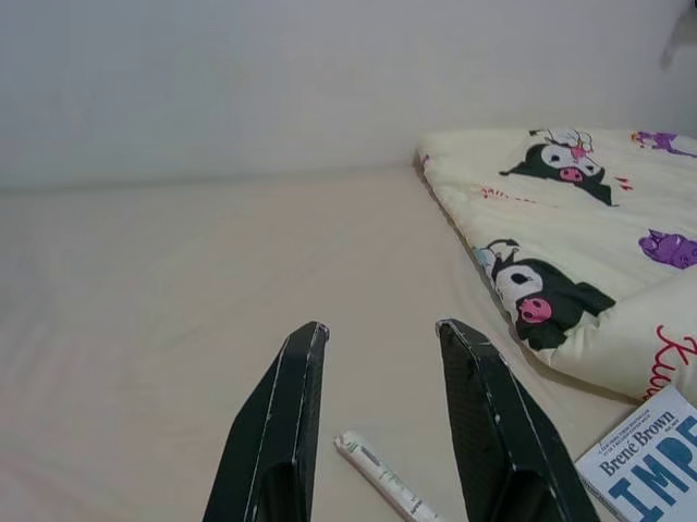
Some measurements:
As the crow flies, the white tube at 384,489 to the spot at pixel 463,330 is 41.9cm.
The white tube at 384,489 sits 45.6cm from the camera.
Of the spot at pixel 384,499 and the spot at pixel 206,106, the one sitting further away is the spot at pixel 206,106.
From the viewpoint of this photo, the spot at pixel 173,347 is 60.1cm away.
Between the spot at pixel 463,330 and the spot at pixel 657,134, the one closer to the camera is the spot at pixel 463,330.
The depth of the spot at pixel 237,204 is 88.7cm.
